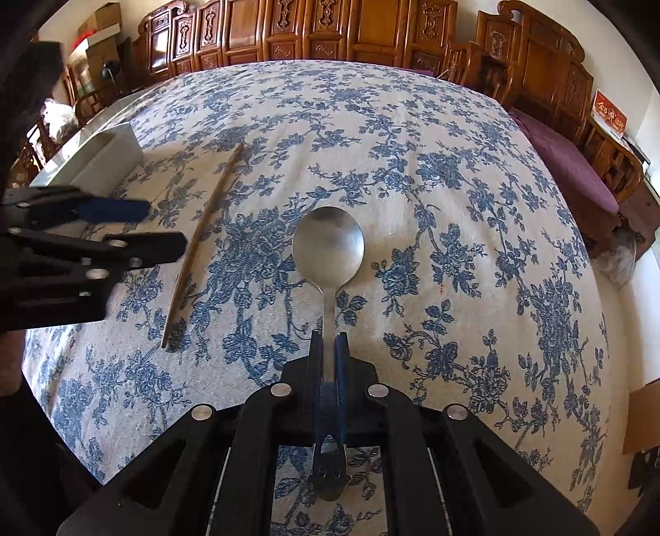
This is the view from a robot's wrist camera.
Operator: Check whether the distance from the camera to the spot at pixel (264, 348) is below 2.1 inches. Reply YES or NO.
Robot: NO
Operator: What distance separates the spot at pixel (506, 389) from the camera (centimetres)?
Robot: 11.3 centimetres
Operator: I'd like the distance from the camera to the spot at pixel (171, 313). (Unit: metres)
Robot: 0.136 metres
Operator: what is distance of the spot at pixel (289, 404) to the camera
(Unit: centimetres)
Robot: 7.4 centimetres
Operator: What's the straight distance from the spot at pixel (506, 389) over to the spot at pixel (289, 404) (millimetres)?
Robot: 127 millimetres
